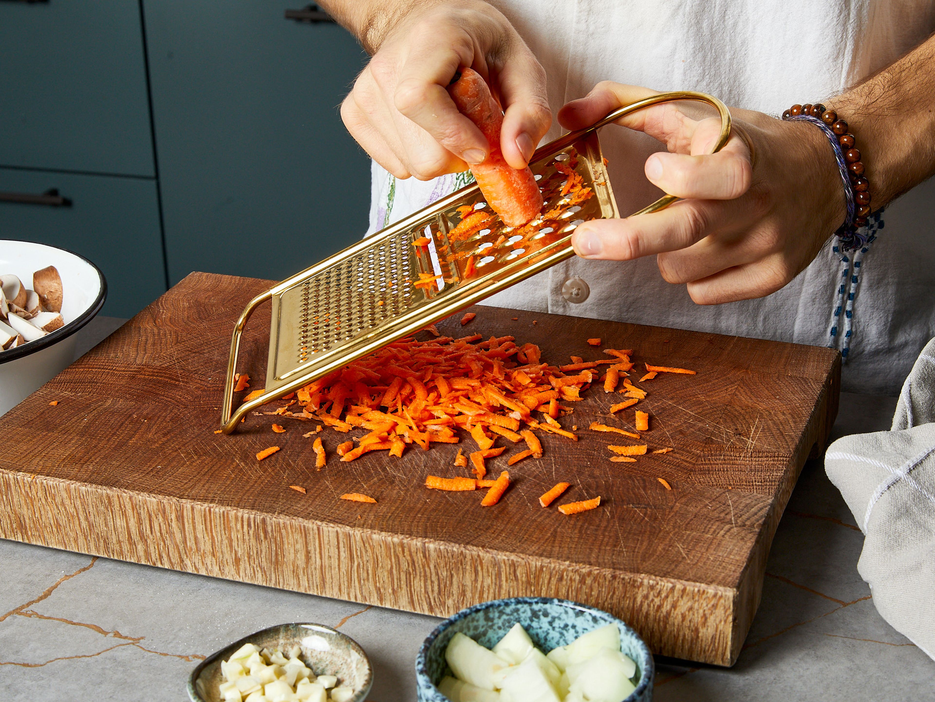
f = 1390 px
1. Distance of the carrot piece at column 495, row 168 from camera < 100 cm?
Yes.
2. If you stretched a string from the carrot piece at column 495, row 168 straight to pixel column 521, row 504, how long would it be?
14.9 cm.
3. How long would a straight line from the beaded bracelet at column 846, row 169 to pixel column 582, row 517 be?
23.0 cm.
